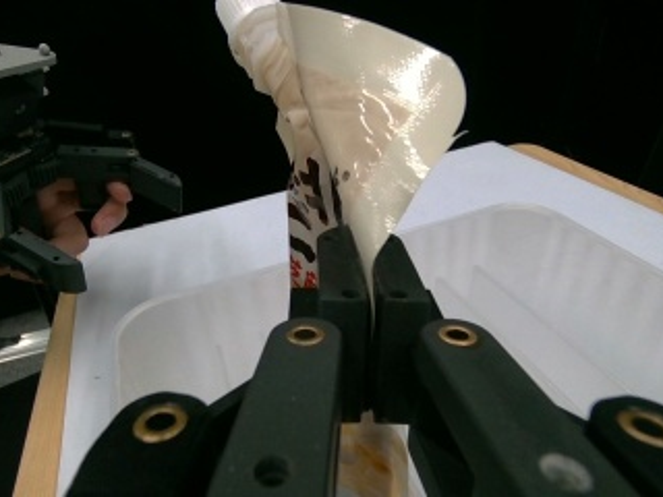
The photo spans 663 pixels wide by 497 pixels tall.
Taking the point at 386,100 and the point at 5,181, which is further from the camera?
the point at 5,181

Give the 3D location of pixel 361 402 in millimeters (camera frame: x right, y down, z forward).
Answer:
(6, 30, 87)

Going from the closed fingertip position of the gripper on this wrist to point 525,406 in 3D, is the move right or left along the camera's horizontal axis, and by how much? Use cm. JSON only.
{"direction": "right", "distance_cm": 1.9}

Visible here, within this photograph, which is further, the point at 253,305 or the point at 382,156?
the point at 253,305

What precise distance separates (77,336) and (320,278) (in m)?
0.308

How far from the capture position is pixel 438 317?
0.086 meters

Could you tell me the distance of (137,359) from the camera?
0.644ft

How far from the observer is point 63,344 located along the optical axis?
0.338m

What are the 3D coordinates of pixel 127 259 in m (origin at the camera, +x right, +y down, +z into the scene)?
(-0.187, 0.010, 0.407)

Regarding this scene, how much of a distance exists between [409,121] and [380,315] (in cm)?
4.4

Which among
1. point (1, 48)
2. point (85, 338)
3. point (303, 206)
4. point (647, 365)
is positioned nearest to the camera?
point (303, 206)

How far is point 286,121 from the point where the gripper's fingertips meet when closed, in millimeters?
47

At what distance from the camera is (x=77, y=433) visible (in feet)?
0.846

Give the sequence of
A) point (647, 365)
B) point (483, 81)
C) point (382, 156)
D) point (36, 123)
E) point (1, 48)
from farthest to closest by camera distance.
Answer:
point (483, 81), point (36, 123), point (1, 48), point (647, 365), point (382, 156)

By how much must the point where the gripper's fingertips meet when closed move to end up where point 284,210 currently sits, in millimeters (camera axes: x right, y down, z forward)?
(-52, -45, 344)

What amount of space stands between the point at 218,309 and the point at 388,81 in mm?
153

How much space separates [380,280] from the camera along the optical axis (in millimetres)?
87

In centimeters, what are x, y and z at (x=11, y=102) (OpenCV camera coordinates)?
(-18.0, -8.2, 24.6)

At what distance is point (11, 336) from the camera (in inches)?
50.24

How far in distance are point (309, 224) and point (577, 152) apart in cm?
148.3

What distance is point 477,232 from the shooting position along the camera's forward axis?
25.9 cm

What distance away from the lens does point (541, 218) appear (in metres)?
0.249

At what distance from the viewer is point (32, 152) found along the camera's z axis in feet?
0.857

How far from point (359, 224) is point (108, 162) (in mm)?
243

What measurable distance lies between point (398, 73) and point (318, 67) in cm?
1.9

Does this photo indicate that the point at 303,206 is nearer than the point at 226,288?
Yes

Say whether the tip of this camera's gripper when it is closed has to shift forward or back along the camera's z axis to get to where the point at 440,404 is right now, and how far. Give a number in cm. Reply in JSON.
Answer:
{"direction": "back", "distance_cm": 4.8}
